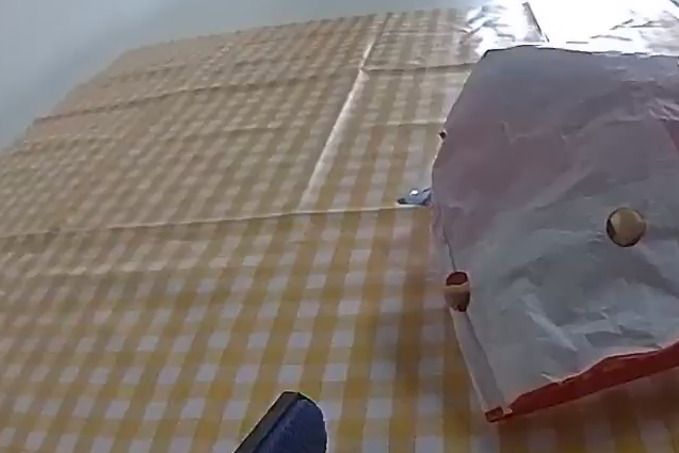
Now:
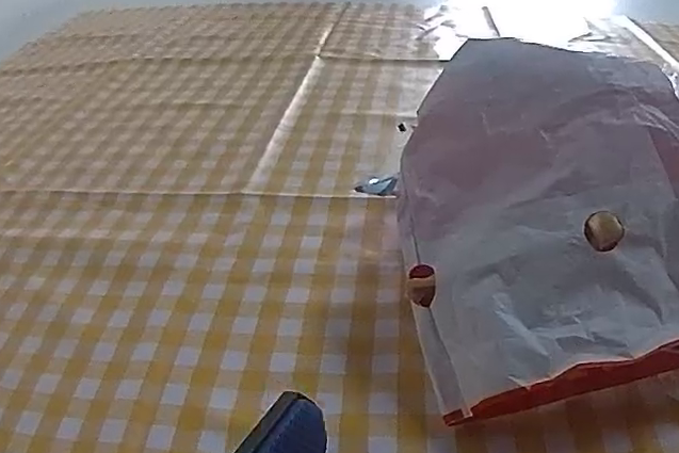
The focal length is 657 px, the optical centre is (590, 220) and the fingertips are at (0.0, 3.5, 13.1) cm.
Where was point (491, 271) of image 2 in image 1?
[521, 273]
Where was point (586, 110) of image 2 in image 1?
[603, 109]
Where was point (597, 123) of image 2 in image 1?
[614, 121]
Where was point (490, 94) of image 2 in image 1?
[510, 102]
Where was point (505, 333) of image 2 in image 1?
[535, 332]
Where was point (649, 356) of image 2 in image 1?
[678, 345]
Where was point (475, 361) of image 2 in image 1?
[510, 361]
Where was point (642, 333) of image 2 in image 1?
[669, 322]
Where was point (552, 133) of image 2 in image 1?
[571, 135]
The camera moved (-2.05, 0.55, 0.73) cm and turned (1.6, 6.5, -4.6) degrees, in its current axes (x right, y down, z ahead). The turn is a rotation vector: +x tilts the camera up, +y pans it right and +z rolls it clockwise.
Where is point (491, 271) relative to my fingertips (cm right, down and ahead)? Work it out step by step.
Match in image 1: (521, 273)
Lens distortion: small
Without the rotation = (521, 273) rotated by (-1.6, -6.5, 4.6) degrees = (439, 284)
Parallax in x = 439 − 491 = -52 px
Pixels from centre = 439 − 590 = -151 px
Depth = (focal length × move right − pixels from centre × move ahead) / parallax = (657 × (-2.05) − (-151) × 0.73) / (-52) = (-1346.85 − (-110.23)) / (-52) = -1236.62 / (-52) = 23.8 cm
Right of the camera = (x − centre x) × depth / focal length = (491 − 590) × 23.8 / 657 = -3.6 cm
Down from the camera = (y − centre y) × depth / focal length = (271 − 220) × 23.8 / 657 = 1.8 cm
Offset = (right, down, depth) − fingertips = (-3.6, 1.8, 23.8) − (0.0, 3.5, 13.1) = (-3.6, -1.7, 10.7) cm
Between the fingers? no
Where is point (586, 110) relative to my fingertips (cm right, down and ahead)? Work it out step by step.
Match in image 1: (603, 109)
Lens distortion: small
Without the rotation = (603, 109) rotated by (-1.6, -6.5, 4.6) degrees = (537, 126)
Parallax in x = 537 − 586 = -49 px
Pixels from centre = 537 − 590 = -53 px
Depth = (focal length × move right − pixels from centre × move ahead) / parallax = (657 × (-2.05) − (-53) × 0.73) / (-49) = (-1346.85 − (-38.69)) / (-49) = -1308.16 / (-49) = 26.7 cm
Right of the camera = (x − centre x) × depth / focal length = (586 − 590) × 26.7 / 657 = -0.2 cm
Down from the camera = (y − centre y) × depth / focal length = (110 − 220) × 26.7 / 657 = -4.5 cm
Offset = (right, down, depth) − fingertips = (-0.2, -4.5, 26.7) − (0.0, 3.5, 13.1) = (-0.2, -8.0, 13.6) cm
Between the fingers? no
